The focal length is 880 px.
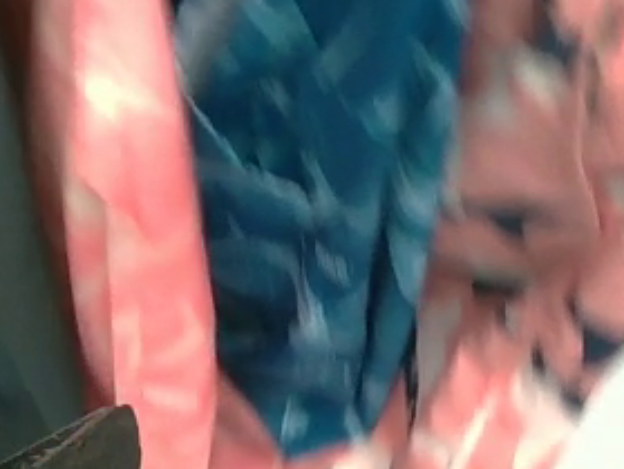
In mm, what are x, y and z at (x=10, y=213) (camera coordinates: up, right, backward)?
(7, -110, -334)

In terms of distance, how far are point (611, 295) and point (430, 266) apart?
11.5 centimetres

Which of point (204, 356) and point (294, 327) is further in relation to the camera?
point (294, 327)

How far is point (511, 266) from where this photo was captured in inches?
14.74

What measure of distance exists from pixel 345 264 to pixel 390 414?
0.184 metres

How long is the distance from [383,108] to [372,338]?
16.6 centimetres

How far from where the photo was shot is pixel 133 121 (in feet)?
0.967

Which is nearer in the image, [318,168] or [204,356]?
[318,168]

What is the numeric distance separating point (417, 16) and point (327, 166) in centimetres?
7.1

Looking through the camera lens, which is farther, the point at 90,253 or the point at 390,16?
the point at 90,253

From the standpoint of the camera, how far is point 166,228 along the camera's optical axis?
32.4 centimetres

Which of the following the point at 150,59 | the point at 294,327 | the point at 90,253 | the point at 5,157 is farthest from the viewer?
the point at 294,327

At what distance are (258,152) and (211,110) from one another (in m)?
0.026

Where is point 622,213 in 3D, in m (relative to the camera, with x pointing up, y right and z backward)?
(0.007, 0.106, -0.291)

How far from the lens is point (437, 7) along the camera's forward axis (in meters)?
0.257

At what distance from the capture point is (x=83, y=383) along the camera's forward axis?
0.410 m

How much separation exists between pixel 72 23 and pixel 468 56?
0.408 feet

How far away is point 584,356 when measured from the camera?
0.344m

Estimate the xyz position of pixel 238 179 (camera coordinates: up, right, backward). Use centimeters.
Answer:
(2.1, -2.8, -35.0)

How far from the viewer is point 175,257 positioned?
333 mm

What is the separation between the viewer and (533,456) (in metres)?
0.404

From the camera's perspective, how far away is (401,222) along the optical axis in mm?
336

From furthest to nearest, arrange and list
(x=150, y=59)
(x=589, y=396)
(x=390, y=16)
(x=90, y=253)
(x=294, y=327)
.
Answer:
1. (x=294, y=327)
2. (x=589, y=396)
3. (x=90, y=253)
4. (x=150, y=59)
5. (x=390, y=16)
